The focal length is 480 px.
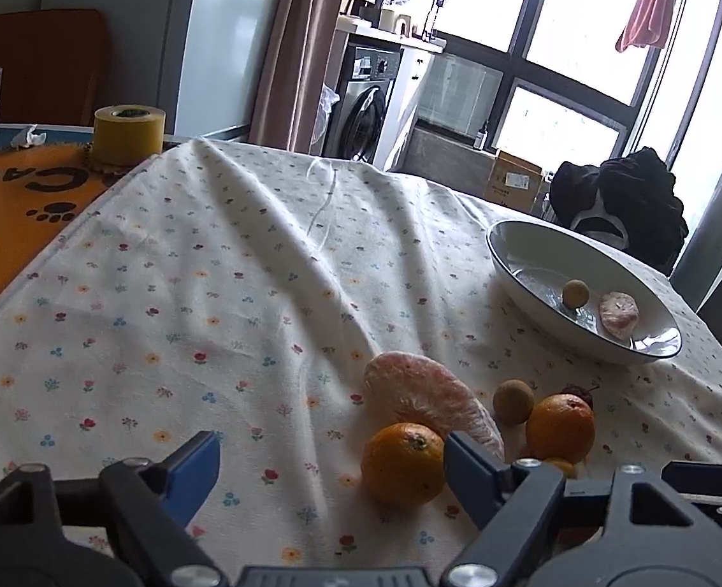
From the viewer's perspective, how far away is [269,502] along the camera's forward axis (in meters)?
0.184

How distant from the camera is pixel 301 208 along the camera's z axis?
0.435 m

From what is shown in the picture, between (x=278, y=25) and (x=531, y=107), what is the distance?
80.34 inches

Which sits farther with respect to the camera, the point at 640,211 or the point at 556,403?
the point at 640,211

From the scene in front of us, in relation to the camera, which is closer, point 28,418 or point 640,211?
point 28,418

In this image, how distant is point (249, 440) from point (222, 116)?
1040 mm

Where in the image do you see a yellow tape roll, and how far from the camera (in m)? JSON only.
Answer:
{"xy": [129, 134], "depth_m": 0.425}

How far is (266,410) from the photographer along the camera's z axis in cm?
22.6

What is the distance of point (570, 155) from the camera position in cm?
266.4

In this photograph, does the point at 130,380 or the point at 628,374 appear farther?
the point at 628,374

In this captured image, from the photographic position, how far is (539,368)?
12.58 inches

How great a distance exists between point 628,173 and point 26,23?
1.632 meters

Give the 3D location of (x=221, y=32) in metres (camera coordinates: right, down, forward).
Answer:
(-0.301, -0.592, 0.915)

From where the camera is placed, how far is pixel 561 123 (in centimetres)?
260.7

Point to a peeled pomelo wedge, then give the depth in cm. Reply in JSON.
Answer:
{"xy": [427, 399], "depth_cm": 23.9}

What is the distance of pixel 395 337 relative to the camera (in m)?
0.306

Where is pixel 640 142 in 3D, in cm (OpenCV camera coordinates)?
(155.0, -85.6, 220.6)

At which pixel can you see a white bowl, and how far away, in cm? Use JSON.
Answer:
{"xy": [510, 249], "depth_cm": 43.5}

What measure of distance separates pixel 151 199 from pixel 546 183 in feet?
7.903

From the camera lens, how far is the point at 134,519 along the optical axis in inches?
2.69
